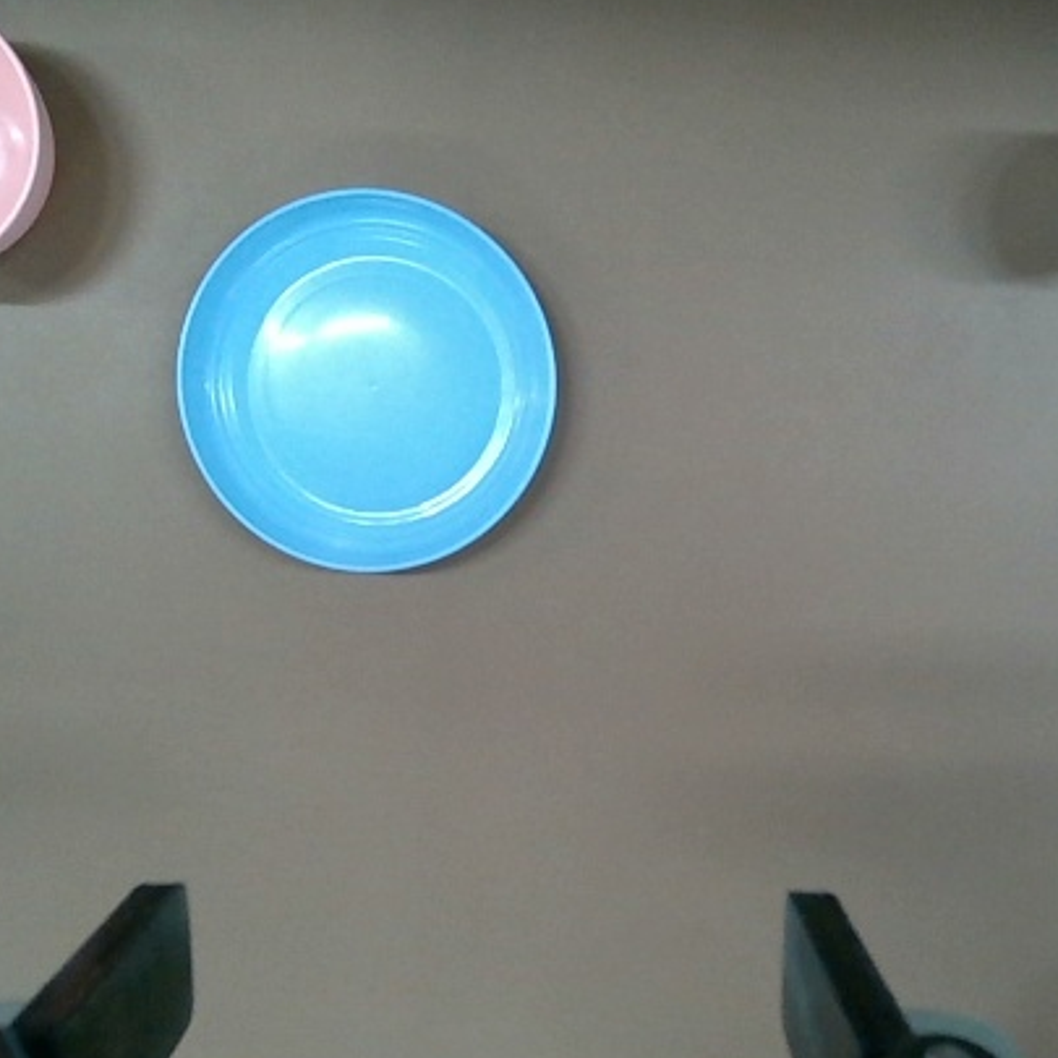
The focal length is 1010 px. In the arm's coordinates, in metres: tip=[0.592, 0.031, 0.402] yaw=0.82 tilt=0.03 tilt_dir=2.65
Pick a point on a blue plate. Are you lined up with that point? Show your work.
Blue plate: pixel (367, 361)
Going straight down, the gripper lands at: (542, 592)
Offset right in the image ≈ -0.093 m
Offset up in the image ≈ 0.128 m
Image right, in the arm's axes = (cos(yaw), sin(yaw)) = (cos(0.82), sin(0.82)) = (0.682, 0.731)
Image up, in the arm's axes = (-sin(yaw), cos(yaw)) = (-0.731, 0.682)
Move = offset right · image right + offset up · image up = -0.093 · (0.682, 0.731) + 0.128 · (-0.731, 0.682) = (-0.157, 0.019) m
Target = tip + move = (0.592, 0.031) + (-0.157, 0.019) = (0.435, 0.050) m
Distance to move = √((-0.157)² + 0.019²) = 0.158 m
Lined up (within 0.02 m)? 0.158 ≥ 0.02, so no
